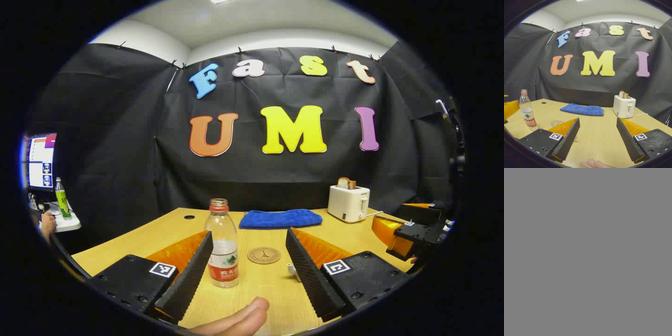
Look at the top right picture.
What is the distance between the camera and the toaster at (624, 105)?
about 458 mm
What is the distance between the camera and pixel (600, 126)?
about 371 mm
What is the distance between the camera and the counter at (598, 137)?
about 263 mm
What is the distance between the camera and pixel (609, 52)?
about 779 mm
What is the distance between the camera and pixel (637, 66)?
about 654 mm
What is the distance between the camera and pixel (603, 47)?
about 818 mm
